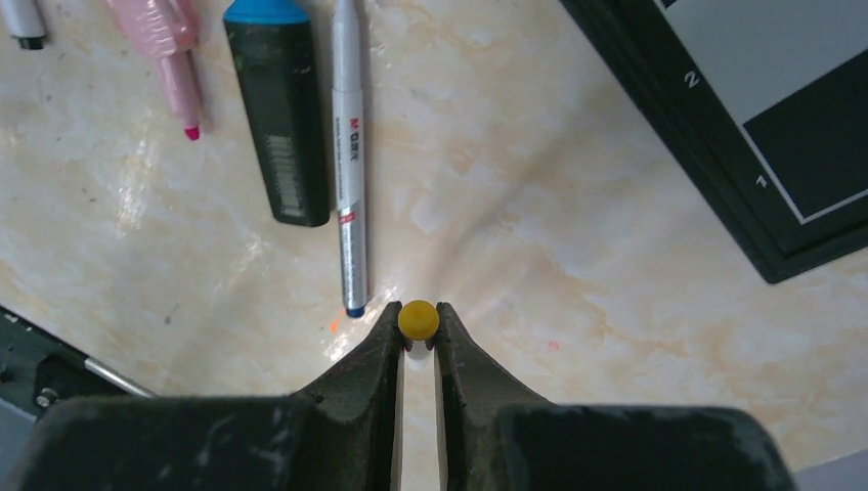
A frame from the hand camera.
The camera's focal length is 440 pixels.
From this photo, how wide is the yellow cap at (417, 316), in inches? The yellow cap at (417, 316): about 0.4 in.
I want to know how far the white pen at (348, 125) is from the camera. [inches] That's 5.8 in.
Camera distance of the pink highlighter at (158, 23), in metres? It's roughly 0.140 m from the lens.
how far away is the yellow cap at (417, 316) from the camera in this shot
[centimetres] 12.4 cm from the camera.
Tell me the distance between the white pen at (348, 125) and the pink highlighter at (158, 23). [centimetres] 6.7 cm
